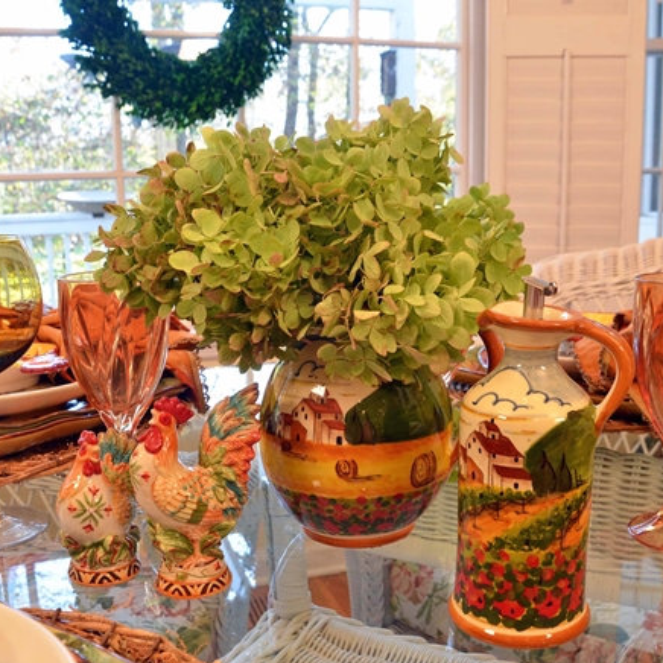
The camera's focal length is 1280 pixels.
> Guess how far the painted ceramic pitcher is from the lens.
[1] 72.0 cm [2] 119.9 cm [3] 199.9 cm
[1] 72.0 cm
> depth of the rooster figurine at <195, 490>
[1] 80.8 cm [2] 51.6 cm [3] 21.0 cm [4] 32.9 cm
[1] 80.8 cm
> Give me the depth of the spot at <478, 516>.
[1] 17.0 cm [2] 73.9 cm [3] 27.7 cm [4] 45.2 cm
[2] 73.9 cm
